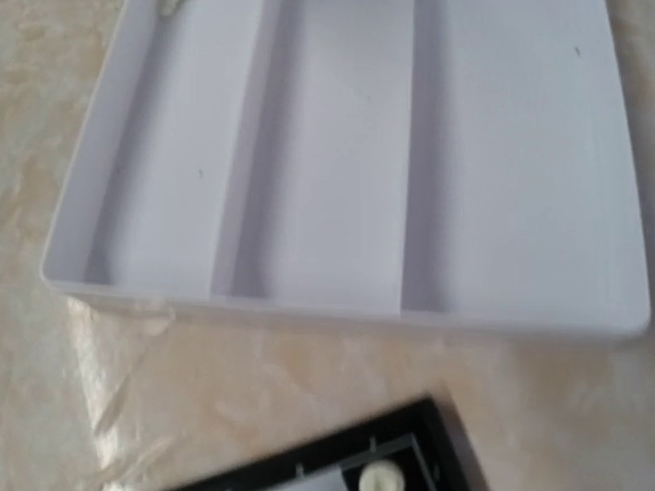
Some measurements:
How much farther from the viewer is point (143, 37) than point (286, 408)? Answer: 7.4 cm
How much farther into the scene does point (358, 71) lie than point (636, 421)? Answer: 7.9 cm
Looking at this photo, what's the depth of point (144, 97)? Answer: 32.3 cm
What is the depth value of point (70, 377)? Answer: 26.9 cm
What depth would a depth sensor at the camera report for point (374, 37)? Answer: 32.4 cm
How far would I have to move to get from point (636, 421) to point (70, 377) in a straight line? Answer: 26.7 cm
